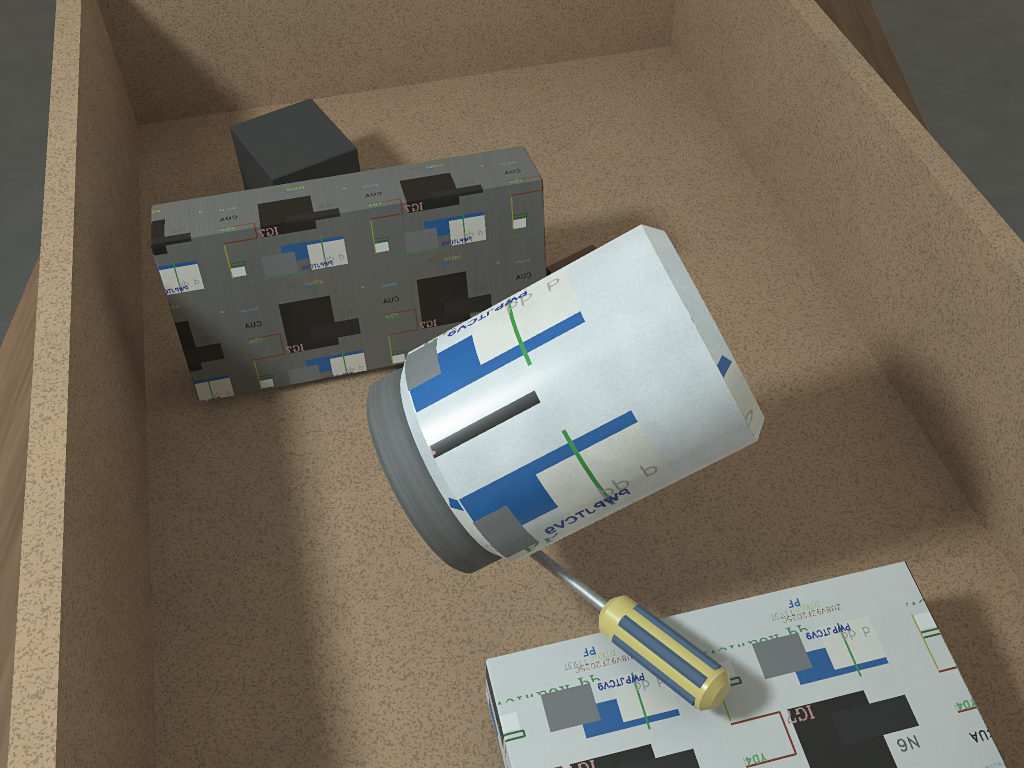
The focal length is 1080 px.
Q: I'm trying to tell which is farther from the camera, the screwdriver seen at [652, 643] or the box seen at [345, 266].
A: the box
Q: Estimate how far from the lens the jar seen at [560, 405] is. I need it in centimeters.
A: 35.7 centimeters
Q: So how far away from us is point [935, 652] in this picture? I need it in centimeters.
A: 40.6 centimeters
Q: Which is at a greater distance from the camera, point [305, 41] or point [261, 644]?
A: point [305, 41]
